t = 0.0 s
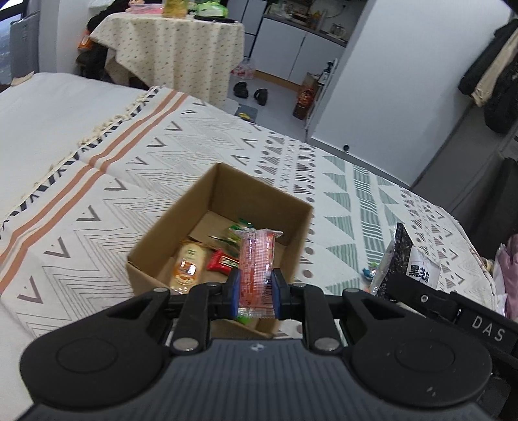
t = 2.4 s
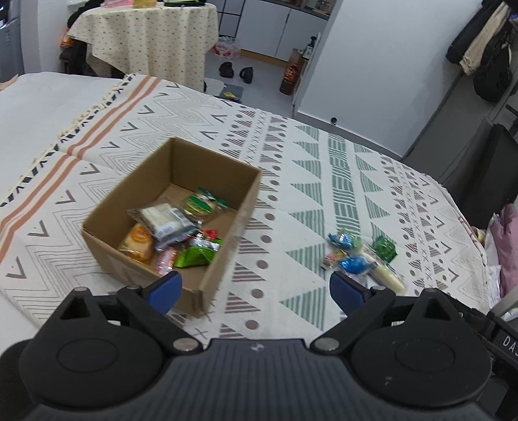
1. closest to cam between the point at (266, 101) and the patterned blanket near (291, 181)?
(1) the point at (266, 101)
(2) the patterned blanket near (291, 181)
(2) the patterned blanket near (291, 181)
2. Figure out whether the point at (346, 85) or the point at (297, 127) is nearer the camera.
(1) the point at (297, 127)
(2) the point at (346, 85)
(1) the point at (297, 127)
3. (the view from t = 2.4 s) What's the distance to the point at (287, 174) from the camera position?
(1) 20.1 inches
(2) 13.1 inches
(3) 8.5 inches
(1) 20.1 inches
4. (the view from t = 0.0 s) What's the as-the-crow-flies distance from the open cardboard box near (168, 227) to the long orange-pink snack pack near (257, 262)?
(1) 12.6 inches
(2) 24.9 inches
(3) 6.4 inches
(3) 6.4 inches
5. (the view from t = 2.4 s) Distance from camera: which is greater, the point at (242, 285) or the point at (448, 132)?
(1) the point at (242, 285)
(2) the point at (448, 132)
(2) the point at (448, 132)
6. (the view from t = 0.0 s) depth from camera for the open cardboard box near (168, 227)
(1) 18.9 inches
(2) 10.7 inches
(2) 10.7 inches
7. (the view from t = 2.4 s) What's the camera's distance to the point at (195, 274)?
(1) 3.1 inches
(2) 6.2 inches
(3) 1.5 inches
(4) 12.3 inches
(4) 12.3 inches
